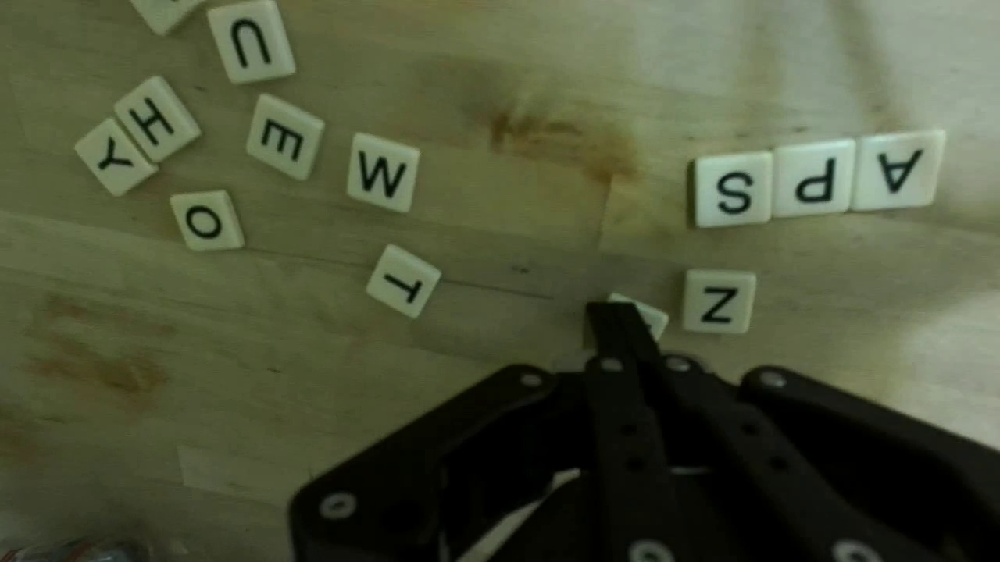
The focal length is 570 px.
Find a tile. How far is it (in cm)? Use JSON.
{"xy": [286, 129], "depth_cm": 16.1}
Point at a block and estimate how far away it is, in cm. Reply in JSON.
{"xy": [248, 26], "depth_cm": 15.0}
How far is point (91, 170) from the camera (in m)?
0.177
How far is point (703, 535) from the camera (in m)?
0.082
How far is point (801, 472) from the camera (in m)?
0.086
